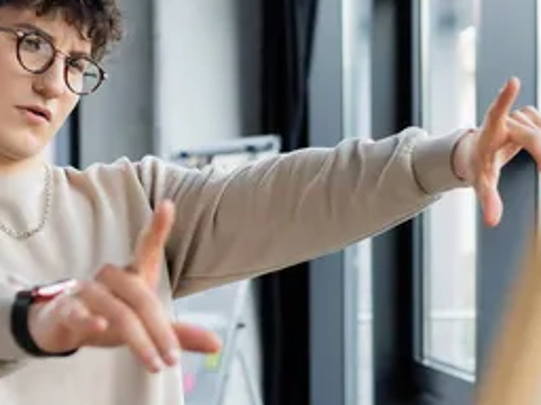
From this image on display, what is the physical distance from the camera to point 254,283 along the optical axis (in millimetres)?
4819

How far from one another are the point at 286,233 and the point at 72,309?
561 millimetres

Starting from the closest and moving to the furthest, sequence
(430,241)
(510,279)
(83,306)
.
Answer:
(83,306)
(510,279)
(430,241)

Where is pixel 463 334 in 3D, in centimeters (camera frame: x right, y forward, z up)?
(55, 334, -37)

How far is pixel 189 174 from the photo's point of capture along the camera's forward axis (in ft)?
4.70

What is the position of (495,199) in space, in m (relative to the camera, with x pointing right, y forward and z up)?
(0.22, 1.15, 0.00)

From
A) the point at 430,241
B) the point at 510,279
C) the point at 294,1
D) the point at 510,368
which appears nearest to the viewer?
the point at 510,368

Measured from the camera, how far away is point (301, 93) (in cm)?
447

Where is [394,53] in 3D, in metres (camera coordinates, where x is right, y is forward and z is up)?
(0.39, 3.75, 0.46)

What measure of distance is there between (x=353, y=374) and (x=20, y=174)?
3447mm

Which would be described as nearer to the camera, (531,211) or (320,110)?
(531,211)

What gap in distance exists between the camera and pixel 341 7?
4698mm

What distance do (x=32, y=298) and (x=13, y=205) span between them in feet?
1.57

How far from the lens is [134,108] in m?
5.05

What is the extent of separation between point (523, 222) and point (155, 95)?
2591mm

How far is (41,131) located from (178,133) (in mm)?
3575

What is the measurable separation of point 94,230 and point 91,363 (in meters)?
0.16

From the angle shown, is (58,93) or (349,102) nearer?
(58,93)

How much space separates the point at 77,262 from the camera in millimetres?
1314

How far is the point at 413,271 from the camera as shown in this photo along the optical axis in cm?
367

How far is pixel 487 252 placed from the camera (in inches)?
106

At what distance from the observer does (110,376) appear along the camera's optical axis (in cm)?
127

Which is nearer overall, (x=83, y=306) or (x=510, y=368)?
(x=510, y=368)
